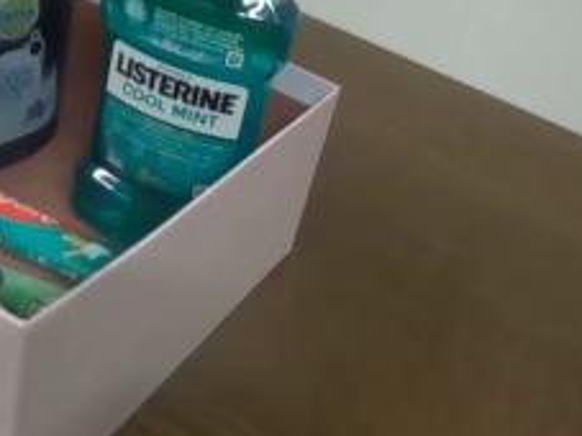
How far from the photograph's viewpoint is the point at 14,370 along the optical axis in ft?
0.716

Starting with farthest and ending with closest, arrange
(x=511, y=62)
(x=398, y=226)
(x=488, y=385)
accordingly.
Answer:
(x=511, y=62), (x=398, y=226), (x=488, y=385)

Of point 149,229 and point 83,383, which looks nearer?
point 83,383

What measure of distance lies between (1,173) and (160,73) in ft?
0.397

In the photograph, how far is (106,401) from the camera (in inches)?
11.03

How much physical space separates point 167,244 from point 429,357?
0.527 feet

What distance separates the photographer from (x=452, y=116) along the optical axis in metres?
0.581

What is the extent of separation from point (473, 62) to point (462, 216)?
0.192m

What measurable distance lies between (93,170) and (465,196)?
0.228 metres

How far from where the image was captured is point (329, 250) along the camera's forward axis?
0.421 meters

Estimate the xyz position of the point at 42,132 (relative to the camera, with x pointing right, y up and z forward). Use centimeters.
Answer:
(-12.1, 4.3, 41.6)

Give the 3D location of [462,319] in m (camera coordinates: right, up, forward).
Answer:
(0.083, -0.048, 0.403)

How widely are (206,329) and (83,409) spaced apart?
0.086m

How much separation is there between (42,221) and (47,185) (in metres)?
0.052

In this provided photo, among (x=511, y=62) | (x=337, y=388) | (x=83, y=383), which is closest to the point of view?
(x=83, y=383)

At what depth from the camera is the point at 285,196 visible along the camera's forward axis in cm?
36.0

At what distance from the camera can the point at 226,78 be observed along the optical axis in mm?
321

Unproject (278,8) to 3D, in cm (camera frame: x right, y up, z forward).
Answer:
(-0.5, 7.9, 31.1)

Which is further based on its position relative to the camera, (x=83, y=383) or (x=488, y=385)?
(x=488, y=385)

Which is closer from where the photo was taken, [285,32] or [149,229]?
[285,32]

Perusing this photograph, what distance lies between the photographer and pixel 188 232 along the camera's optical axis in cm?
27.2

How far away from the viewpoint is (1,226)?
354 millimetres

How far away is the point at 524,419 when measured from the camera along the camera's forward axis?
14.11 inches
